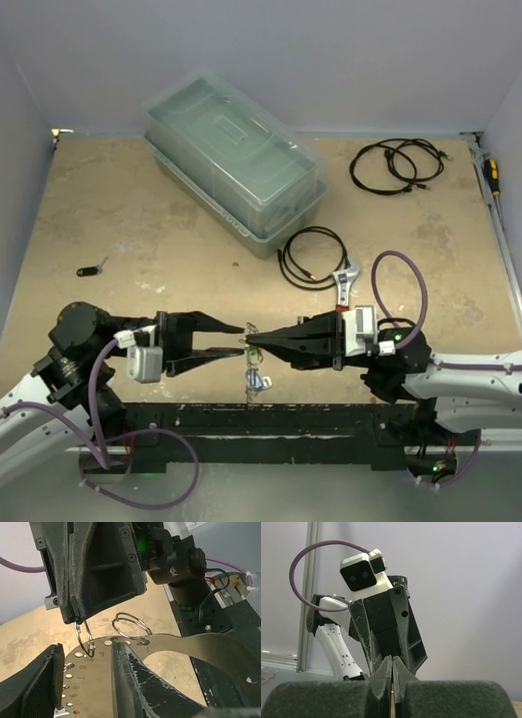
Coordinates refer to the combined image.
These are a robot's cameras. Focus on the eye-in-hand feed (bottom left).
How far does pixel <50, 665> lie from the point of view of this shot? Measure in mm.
115mm
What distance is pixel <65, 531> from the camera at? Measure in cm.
18.0cm
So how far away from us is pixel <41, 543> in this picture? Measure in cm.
21.7cm
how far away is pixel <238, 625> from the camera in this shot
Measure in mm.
500mm
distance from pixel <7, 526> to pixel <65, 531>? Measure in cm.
63.9cm
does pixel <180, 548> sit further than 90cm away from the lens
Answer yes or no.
no
